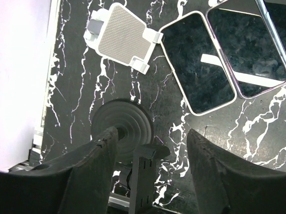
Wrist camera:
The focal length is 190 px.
depth to pixel 193,140: 11.7 cm
the black round-based phone stand at 122,129 range from camera: 33.6 cm
additional distance pixel 237,58 beyond pixel 87,156: 19.1 cm
pixel 277,160 depth (from camera): 29.5 cm
pixel 124,177 z distance from camera: 35.5 cm
closer: pixel 33,126 or pixel 103,80: pixel 103,80
3D distance between the black round-based phone stand at 122,129 and pixel 193,140: 23.0 cm
